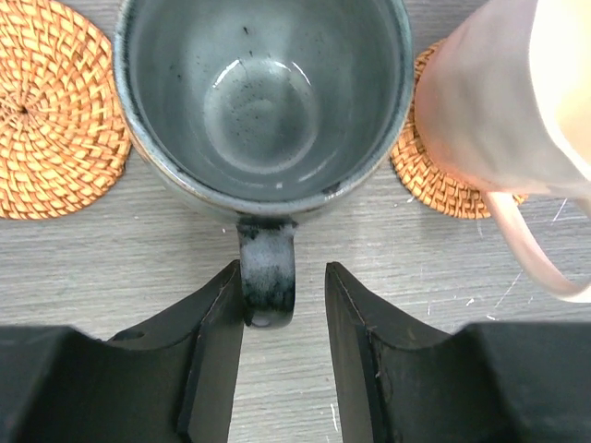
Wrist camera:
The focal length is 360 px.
Which way does the woven coaster at (65,140) travel if it's shoved outward, away from the photo's middle, right or left?
Options: right | left
left
To centre the woven coaster at (65,140) in the shot, which way should the camera pan, right or left?
Options: right | left
left
